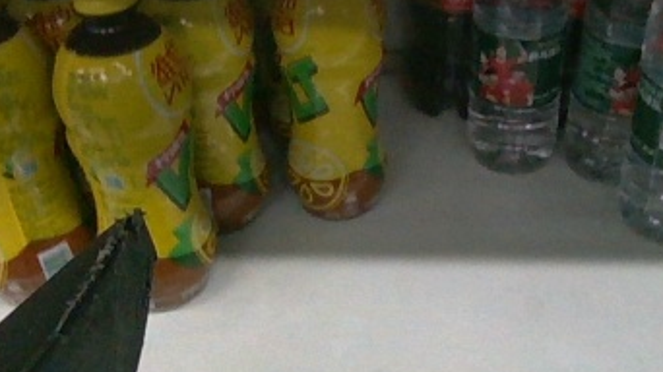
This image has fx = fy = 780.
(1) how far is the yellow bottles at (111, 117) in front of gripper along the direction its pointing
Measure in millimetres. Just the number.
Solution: 238
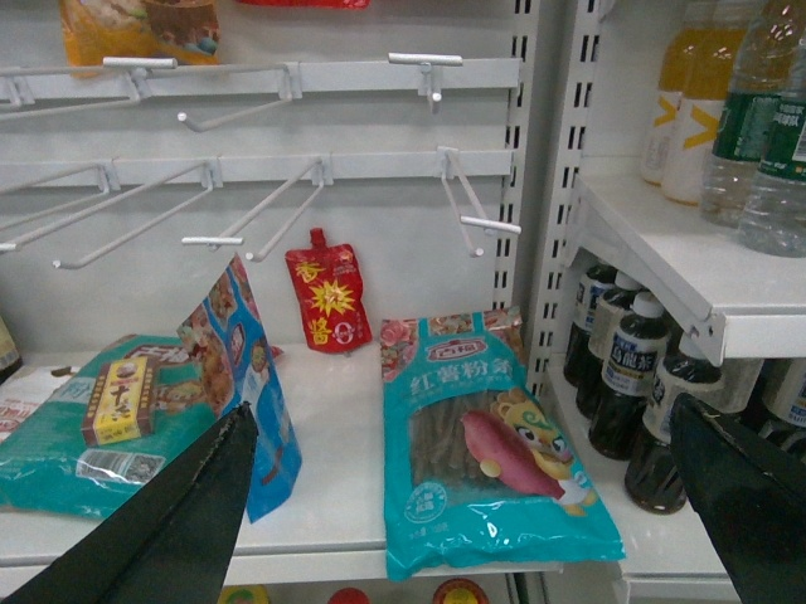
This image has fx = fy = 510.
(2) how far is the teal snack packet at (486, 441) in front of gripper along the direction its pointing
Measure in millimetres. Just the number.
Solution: 288
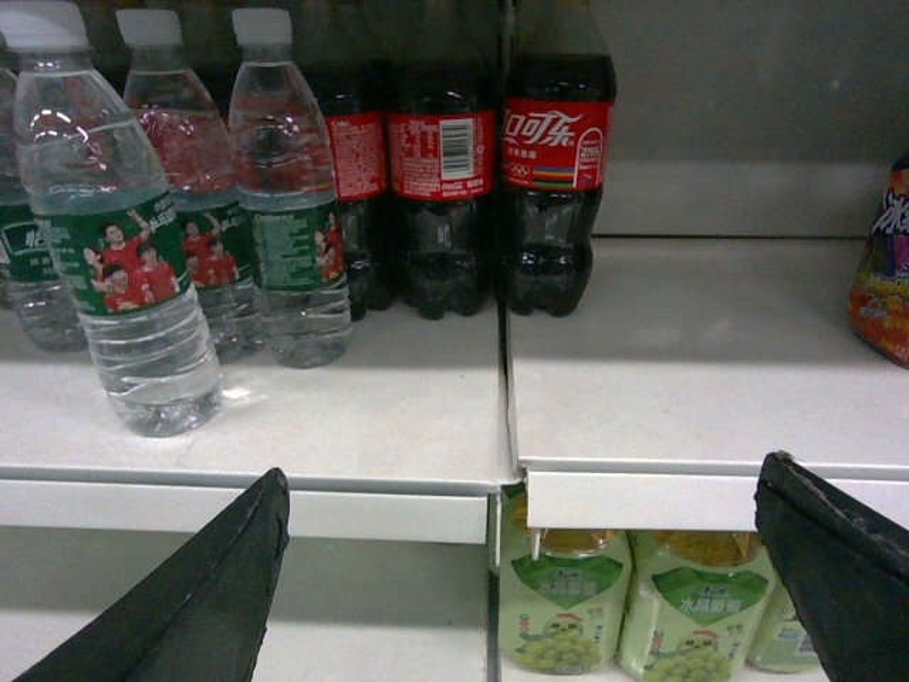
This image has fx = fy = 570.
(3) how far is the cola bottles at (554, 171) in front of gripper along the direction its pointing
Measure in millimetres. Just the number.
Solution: 329
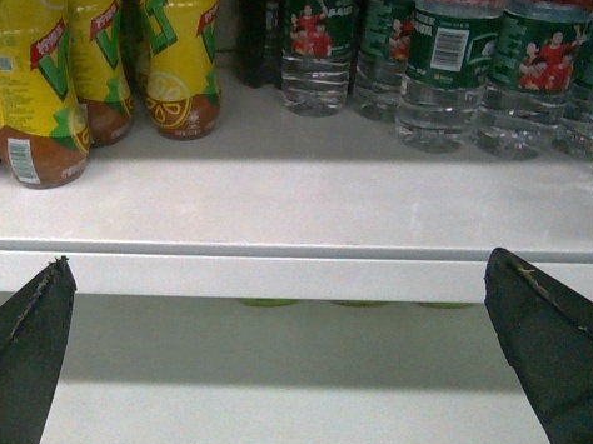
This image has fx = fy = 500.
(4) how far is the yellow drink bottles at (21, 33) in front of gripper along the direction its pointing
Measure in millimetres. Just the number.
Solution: 239
